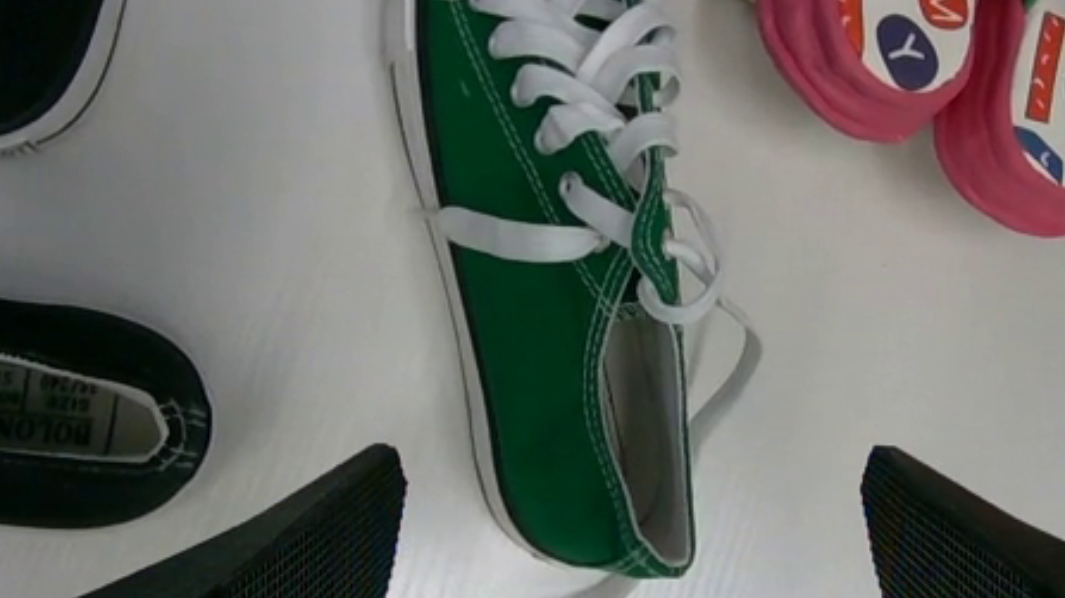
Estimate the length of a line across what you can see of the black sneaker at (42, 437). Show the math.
Actual size ≈ 5.9 cm
Edge pixels: (36, 526), (53, 305)
Apparent size = sqrt((53 - 36)^2 + (526 - 305)^2) = 222 px
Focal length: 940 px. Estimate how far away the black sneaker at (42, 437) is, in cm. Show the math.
Depth = focal length * actual size / apparent size = 940 * 5.9 / 222 = 25.0 cm
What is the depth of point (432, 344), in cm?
32.2
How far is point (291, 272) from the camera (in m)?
0.307
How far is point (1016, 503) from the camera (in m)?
0.411
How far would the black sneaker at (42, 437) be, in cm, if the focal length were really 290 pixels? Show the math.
Depth = focal length * actual size / apparent size = 290 * 5.9 / 222 = 7.7 cm
